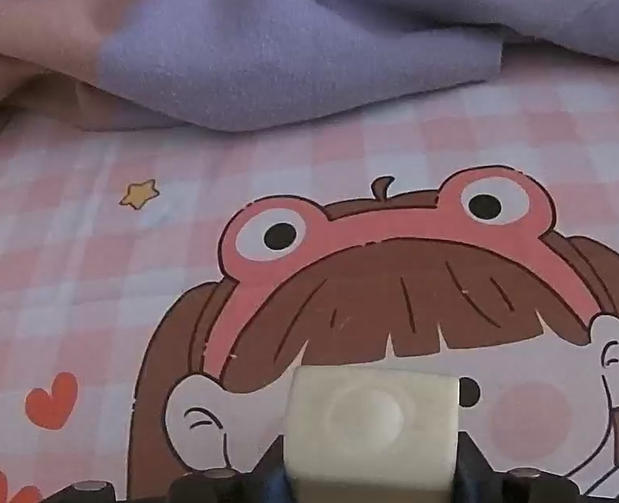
Input: how about the white cube, is it farther than 20 cm from the camera
Answer yes or no.
Output: no
